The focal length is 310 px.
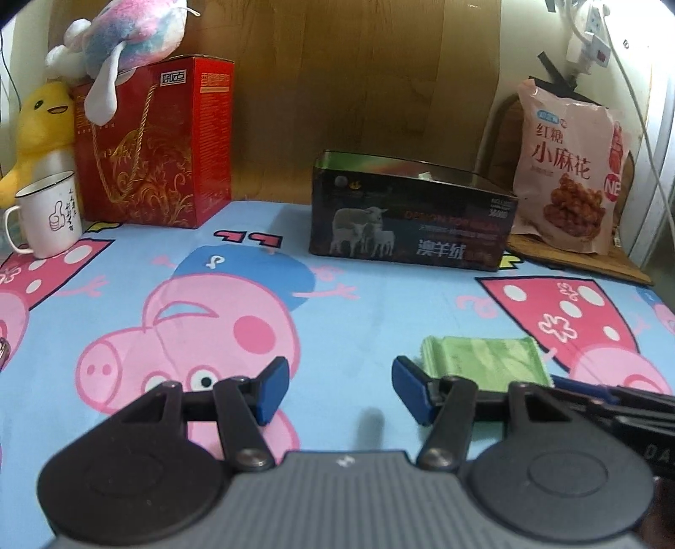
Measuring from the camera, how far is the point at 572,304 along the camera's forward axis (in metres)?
0.273

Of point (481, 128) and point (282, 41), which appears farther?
point (481, 128)

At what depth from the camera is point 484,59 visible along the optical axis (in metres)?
0.309

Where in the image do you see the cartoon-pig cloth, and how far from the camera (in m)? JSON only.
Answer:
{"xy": [169, 304], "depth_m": 0.213}

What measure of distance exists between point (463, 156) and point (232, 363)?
1.367 ft

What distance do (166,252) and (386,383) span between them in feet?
0.786

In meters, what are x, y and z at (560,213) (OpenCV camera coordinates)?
(0.303, -0.110, 0.361)

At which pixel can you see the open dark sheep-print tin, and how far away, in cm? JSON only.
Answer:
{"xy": [405, 228], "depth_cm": 28.0}

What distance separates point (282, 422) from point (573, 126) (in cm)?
49.6

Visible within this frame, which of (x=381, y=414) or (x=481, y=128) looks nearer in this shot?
(x=381, y=414)

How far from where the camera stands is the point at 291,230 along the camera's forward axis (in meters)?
0.333

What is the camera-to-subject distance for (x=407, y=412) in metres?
0.164

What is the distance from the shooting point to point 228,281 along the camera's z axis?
245 mm

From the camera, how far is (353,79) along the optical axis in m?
0.338

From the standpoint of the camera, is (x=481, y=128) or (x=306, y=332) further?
(x=481, y=128)

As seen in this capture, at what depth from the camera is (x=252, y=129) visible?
37.6 cm

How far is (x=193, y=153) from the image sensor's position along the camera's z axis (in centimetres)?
27.7

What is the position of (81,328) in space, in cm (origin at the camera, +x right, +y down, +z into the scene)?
(-20.2, 2.9, 17.6)

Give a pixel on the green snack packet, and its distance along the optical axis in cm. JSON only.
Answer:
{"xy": [485, 363], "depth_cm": 17.2}

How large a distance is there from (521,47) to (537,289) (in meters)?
0.370
